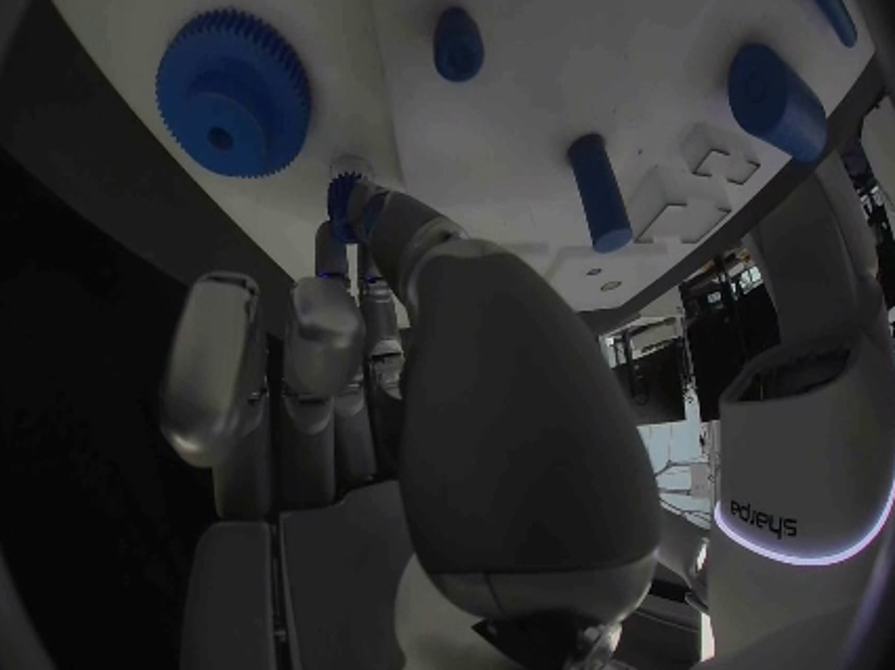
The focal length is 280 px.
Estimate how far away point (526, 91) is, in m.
0.083
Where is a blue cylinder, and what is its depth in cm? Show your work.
Position in the image: (610, 229)
Opposite edges: (584, 138), (615, 249)
Apparent span = sqrt((615 - 584)^2 + (249 - 138)^2) = 115 px
True span: about 3.9 cm
Depth = focal length * true span / apparent span = 280 * 3.9 / 115 = 9.5 cm
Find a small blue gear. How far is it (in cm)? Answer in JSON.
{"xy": [232, 91], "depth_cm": 6.7}
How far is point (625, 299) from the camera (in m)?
0.312
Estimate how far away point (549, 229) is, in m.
0.185
